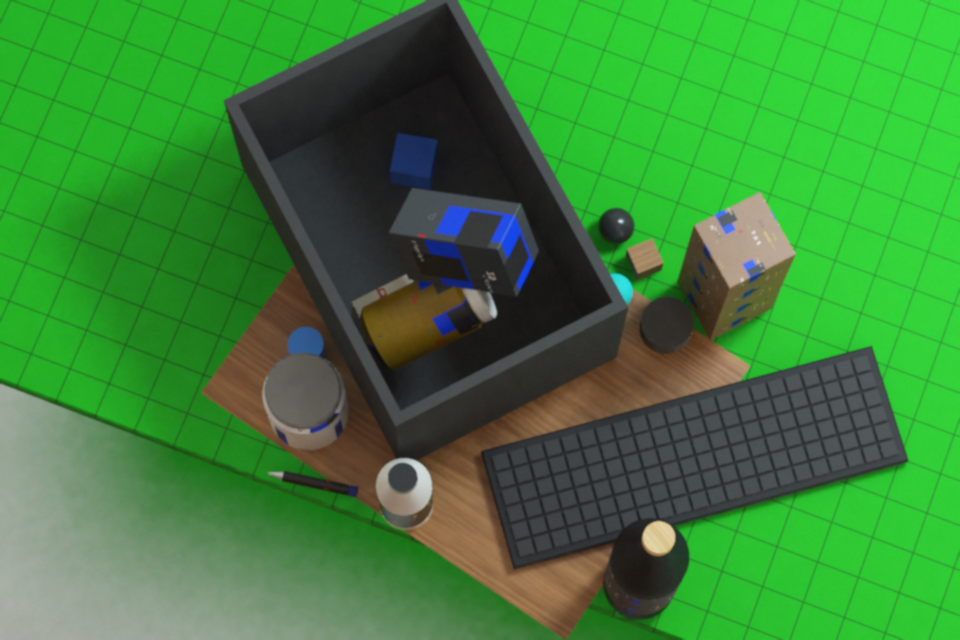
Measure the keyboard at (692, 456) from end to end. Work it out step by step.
True span ≈ 43.3 cm
Opposite edges: (497, 510), (890, 403)
Apparent span = √((890 − 497)² + (510 − 403)²) = 407 px
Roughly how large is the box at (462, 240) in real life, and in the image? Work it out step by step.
True span ≈ 14.9 cm
Opposite edges: (390, 229), (537, 253)
Apparent span = √((537 − 390)² + (253 − 229)²) = 149 px
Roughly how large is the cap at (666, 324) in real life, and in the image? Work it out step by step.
True span ≈ 6.2 cm
Opposite edges: (657, 352), (675, 298)
Apparent span = √((675 − 657)² + (352 − 298)²) = 57 px
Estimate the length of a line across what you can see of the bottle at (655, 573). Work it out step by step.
True span ≈ 7.3 cm
Opposite edges: (612, 552), (679, 585)
Apparent span = √((679 − 612)² + (585 − 552)²) = 75 px
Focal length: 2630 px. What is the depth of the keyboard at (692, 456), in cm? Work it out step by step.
Depth = focal length × true span / apparent span = 2630 × 43.3 / 407 = 279.8 cm
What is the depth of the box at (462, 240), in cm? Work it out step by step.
Depth = focal length × true span / apparent span = 2630 × 14.9 / 149 = 263.0 cm
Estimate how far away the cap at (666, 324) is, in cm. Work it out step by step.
Depth = focal length × true span / apparent span = 2630 × 6.2 / 57 = 286.1 cm
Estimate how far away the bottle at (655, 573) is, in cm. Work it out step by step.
Depth = focal length × true span / apparent span = 2630 × 7.3 / 75 = 256.0 cm
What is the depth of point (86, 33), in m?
2.908
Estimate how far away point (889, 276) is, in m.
2.844
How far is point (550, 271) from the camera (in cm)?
284.0
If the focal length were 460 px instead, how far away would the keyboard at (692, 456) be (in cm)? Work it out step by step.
Depth = focal length × true span / apparent span = 460 × 43.3 / 407 = 48.9 cm
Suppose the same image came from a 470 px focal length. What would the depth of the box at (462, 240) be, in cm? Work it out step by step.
Depth = focal length × true span / apparent span = 470 × 14.9 / 149 = 47.0 cm
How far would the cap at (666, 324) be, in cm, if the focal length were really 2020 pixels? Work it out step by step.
Depth = focal length × true span / apparent span = 2020 × 6.2 / 57 = 219.7 cm
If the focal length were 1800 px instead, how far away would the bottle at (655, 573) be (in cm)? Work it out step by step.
Depth = focal length × true span / apparent span = 1800 × 7.3 / 75 = 175.2 cm
